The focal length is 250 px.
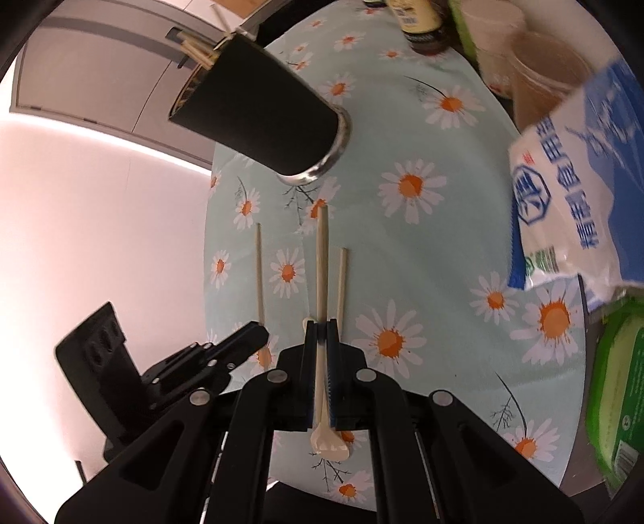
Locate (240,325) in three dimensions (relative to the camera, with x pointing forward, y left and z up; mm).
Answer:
(311, 105, -77)

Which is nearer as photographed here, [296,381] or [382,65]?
[296,381]

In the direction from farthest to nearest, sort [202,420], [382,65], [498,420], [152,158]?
1. [152,158]
2. [382,65]
3. [498,420]
4. [202,420]

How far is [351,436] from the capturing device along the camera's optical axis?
0.636ft

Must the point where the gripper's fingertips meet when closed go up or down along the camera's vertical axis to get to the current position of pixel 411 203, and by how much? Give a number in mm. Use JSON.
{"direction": "up", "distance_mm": 90}

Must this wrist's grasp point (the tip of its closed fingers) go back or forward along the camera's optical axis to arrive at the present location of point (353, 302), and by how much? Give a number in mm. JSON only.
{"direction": "forward", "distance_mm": 87}

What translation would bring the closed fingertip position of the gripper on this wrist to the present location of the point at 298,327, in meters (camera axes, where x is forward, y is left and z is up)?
(0.121, 0.023, -0.026)

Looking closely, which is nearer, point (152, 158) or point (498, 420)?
point (498, 420)

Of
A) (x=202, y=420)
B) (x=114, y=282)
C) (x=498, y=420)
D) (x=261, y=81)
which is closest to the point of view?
(x=202, y=420)

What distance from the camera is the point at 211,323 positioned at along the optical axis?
36.0cm

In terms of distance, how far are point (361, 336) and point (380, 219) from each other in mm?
103

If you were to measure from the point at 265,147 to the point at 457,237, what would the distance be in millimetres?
192

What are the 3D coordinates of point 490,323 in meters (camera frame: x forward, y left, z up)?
(0.144, -0.123, -0.041)

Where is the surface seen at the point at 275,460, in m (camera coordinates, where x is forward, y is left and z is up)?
(0.245, 0.057, -0.250)

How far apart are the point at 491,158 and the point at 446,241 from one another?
0.272 ft

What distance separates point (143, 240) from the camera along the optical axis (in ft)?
3.882

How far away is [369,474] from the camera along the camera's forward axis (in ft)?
0.570

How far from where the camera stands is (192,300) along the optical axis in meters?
1.400

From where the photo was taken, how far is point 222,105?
15.6 centimetres

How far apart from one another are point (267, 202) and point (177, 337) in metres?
1.346

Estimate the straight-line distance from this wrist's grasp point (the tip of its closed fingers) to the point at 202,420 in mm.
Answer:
82

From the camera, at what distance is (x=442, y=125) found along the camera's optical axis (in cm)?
17.9

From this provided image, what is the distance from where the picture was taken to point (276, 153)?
9.10 inches

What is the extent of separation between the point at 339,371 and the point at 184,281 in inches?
61.11

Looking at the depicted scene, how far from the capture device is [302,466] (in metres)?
0.219

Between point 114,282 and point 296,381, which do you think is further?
point 114,282

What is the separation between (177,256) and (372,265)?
1.485 m
